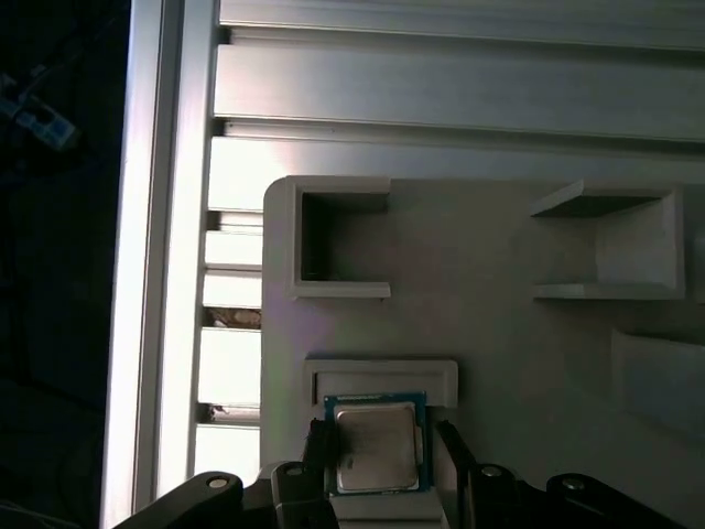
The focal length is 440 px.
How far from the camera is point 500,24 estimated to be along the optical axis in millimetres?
187

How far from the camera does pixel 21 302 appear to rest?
994mm

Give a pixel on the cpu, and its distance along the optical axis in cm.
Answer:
[377, 445], 15.8 cm

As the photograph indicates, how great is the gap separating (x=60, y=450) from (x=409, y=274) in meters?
1.154

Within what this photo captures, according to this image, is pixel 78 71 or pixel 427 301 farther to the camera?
pixel 78 71

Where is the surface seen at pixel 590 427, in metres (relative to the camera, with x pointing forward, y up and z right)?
(0.174, -0.063, 0.096)

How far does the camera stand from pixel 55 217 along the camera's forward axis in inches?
39.46

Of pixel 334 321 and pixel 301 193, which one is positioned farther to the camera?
pixel 334 321

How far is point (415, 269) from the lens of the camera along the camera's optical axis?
17.4 cm

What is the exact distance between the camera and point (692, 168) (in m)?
0.185

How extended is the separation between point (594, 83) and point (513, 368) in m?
0.127

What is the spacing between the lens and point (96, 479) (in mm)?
997

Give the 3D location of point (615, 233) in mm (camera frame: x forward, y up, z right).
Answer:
(164, 14, 100)

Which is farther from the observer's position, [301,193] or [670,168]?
[670,168]

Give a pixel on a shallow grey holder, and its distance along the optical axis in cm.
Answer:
(381, 373), 16.5 cm

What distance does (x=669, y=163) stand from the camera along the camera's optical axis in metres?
0.185

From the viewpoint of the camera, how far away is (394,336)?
0.569ft

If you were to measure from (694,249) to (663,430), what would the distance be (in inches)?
2.94

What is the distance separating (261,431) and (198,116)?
0.435ft
